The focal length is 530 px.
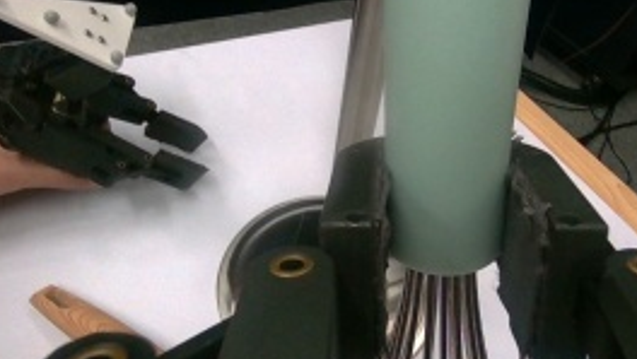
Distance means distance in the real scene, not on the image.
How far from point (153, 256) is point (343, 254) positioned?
1.032 feet

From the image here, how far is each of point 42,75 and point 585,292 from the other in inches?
12.50

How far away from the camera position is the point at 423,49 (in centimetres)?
7.8

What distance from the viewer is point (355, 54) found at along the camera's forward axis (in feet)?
0.73

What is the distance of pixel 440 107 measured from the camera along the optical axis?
0.08 metres

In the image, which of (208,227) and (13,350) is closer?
(13,350)

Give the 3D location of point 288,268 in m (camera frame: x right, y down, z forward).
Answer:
(-0.004, 0.012, 0.075)

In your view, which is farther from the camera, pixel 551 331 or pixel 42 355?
pixel 42 355

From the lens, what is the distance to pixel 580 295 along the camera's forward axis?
0.237ft

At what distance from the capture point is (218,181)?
1.363 feet

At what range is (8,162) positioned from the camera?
331mm

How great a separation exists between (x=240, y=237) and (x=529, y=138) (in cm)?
28.3

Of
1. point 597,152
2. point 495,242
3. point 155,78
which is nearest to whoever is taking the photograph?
point 495,242

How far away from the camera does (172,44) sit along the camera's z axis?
4.629 ft

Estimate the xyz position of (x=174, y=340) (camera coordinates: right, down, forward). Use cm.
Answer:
(-8.4, 9.6, 32.9)

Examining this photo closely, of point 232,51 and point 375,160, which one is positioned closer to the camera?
point 375,160

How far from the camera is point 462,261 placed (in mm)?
92

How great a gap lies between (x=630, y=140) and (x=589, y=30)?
354 mm

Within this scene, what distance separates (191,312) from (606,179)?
1.255ft

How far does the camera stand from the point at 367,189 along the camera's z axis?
84mm

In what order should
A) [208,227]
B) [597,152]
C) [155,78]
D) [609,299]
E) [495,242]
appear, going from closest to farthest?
[609,299] < [495,242] < [208,227] < [155,78] < [597,152]

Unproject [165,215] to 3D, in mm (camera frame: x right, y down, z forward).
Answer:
(-107, 25, 390)

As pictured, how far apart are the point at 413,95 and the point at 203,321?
28.8cm
